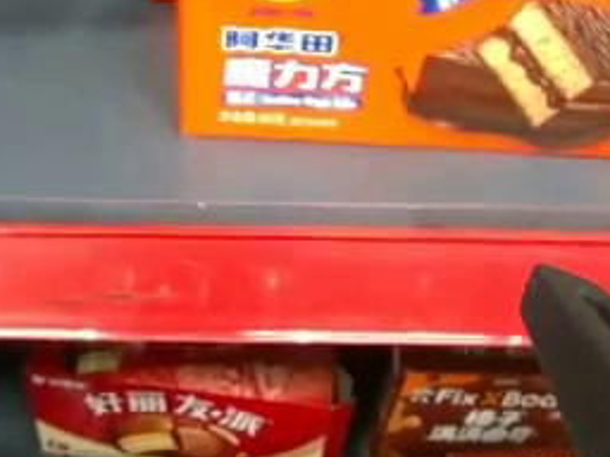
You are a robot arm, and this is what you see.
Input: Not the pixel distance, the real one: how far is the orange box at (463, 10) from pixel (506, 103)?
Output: approx. 39 millimetres
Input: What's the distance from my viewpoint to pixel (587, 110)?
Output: approx. 283 millimetres
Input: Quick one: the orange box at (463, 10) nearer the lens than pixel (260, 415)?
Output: yep
